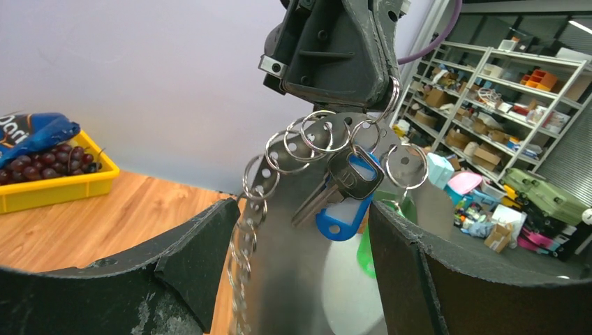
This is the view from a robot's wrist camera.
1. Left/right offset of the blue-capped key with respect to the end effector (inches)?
1.1 in right
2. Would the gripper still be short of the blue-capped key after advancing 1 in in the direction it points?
no
